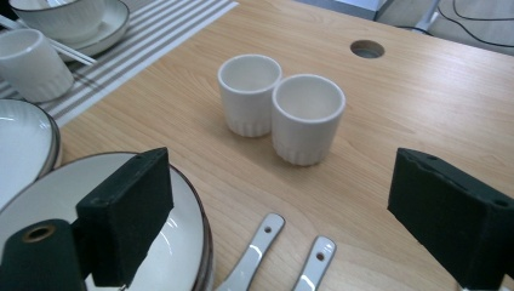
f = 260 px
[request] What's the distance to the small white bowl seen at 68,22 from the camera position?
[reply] 0.359 m
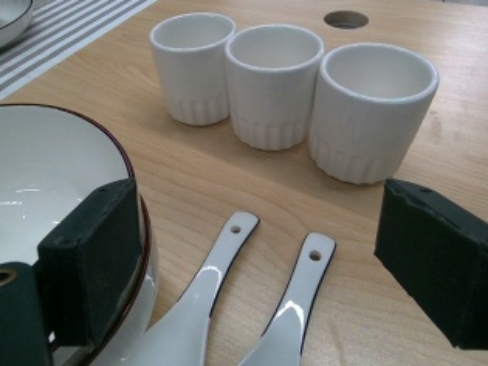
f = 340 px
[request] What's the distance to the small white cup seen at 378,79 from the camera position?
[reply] 0.216 m
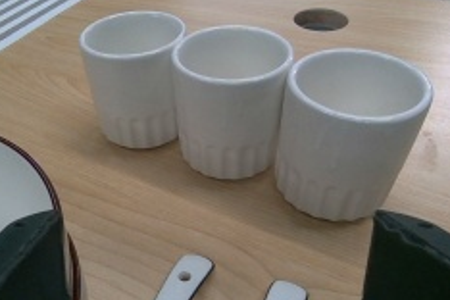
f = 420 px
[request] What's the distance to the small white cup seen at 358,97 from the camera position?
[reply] 0.221 m
